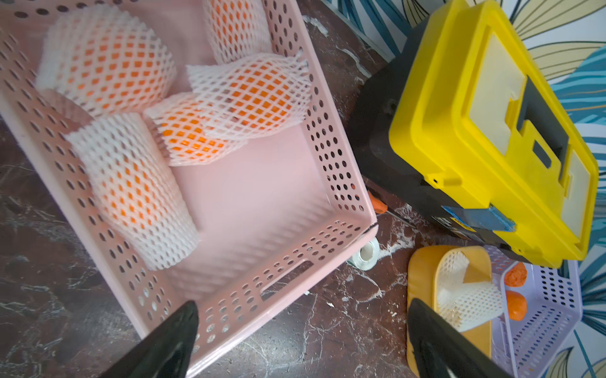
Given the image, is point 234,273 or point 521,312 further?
point 521,312

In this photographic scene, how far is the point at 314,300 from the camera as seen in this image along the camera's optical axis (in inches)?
12.76

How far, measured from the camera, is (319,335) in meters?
0.33

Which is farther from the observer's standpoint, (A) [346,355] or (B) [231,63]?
(A) [346,355]

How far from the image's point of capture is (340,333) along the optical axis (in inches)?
13.46

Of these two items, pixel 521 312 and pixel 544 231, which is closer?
pixel 544 231

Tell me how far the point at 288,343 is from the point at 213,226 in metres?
0.19

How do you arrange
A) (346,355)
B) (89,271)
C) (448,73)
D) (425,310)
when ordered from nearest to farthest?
(425,310), (448,73), (89,271), (346,355)

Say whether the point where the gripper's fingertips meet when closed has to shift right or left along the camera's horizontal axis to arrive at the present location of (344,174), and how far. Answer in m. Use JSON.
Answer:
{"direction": "right", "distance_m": 0.054}

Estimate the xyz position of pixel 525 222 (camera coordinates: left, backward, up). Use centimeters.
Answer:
(-26.7, -25.4, -3.8)

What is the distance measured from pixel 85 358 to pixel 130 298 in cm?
12.9

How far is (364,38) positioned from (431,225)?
35.8 centimetres

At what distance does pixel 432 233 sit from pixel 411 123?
0.33 meters

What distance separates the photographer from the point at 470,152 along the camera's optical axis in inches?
7.49

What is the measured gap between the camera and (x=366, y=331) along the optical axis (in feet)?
1.19

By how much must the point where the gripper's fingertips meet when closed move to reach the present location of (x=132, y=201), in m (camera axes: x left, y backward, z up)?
(0.143, -0.083, 0.041)

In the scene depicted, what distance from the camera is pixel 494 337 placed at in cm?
42.2

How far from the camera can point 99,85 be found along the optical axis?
6.60 inches

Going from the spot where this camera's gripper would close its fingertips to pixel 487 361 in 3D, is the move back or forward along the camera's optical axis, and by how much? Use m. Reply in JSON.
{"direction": "back", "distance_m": 0.033}

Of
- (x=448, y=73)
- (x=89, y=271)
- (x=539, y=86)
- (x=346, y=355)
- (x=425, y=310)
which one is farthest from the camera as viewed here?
(x=346, y=355)

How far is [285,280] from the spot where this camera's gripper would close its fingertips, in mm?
162

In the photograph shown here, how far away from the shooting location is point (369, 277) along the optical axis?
1.206 feet

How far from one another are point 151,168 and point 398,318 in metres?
0.45

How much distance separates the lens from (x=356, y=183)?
0.859 ft

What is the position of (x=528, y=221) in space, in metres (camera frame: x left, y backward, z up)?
(-0.268, -0.251, -0.037)

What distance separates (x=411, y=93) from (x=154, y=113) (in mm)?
246

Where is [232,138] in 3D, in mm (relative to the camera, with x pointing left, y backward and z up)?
(73, -224, 50)
